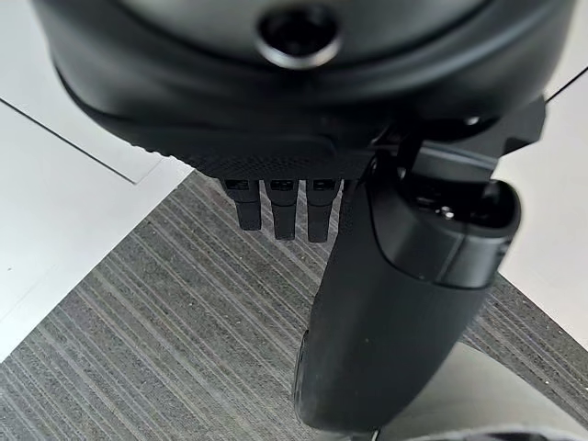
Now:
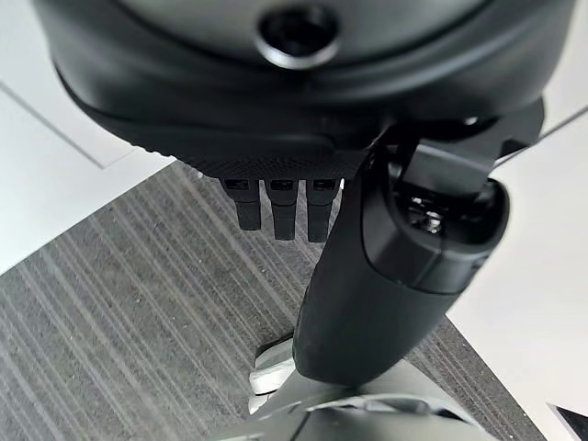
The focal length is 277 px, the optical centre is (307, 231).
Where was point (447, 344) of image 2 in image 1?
[506, 303]
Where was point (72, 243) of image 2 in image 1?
[120, 260]
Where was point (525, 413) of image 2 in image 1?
out of view
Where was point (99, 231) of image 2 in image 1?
[143, 245]
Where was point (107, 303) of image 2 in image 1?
[163, 311]
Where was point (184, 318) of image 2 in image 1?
[236, 314]
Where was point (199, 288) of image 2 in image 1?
[245, 284]
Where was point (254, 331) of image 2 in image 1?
[304, 317]
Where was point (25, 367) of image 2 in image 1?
[100, 380]
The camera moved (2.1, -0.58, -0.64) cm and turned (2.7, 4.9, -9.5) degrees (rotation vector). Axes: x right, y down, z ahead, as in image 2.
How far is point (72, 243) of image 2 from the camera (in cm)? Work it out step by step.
Same point in image 1: (120, 260)
Lens distortion: small
Corrected for the turn = (120, 260) rotated by (-2.7, -4.9, 9.5) degrees = (79, 240)
Shift in x = 79 - 72 = 7 px, too small to triangulate
Estimated depth: about 53.0 cm
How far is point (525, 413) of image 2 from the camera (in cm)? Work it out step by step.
Same point in image 1: out of view, so can't triangulate
Estimated depth: about 54.6 cm
